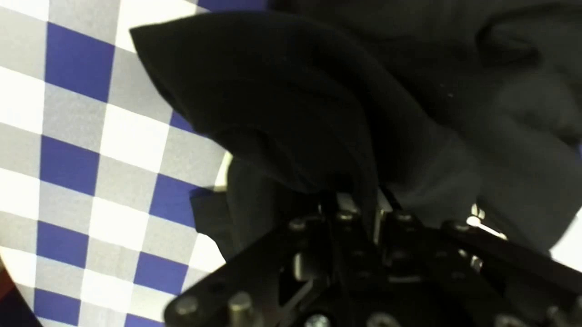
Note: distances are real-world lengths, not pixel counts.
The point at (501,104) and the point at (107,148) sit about 27 cm from each other.
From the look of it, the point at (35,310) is 32 cm from the camera.
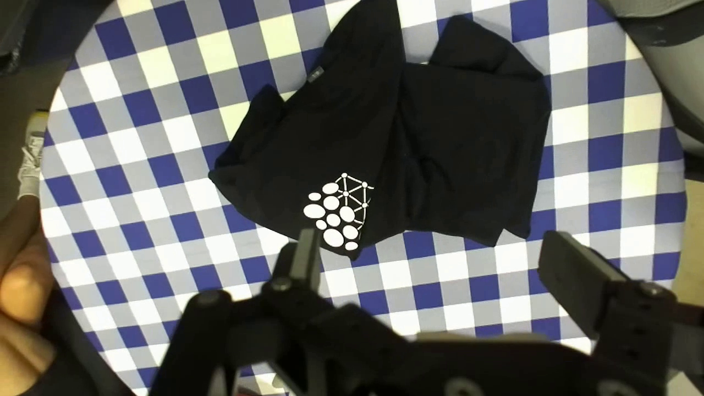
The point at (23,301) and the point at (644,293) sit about 123 cm from each other.
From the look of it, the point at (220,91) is 51 cm from the camera.
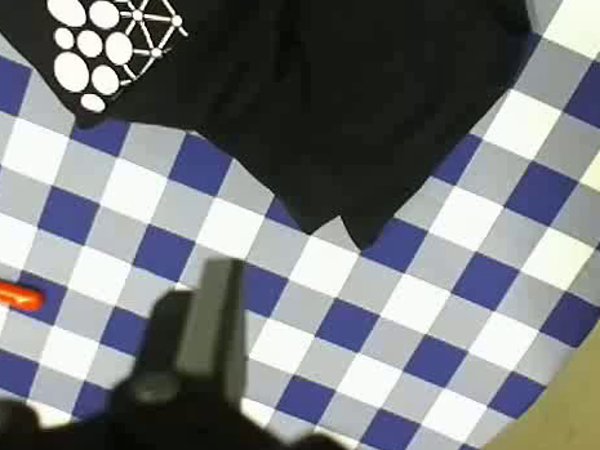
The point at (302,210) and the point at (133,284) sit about 16 cm from each other.
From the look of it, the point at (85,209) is 76 cm from the camera.
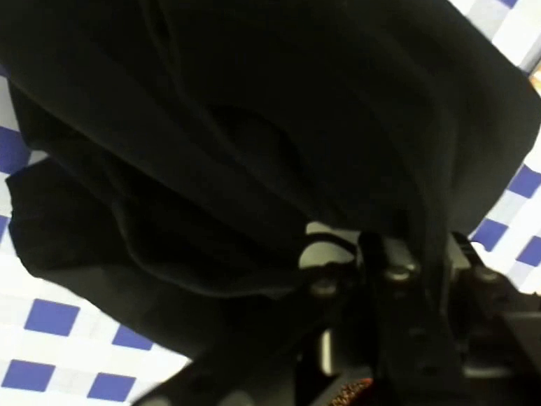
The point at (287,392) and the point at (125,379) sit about 55 cm from each other.
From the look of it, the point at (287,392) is 10 cm from the camera.
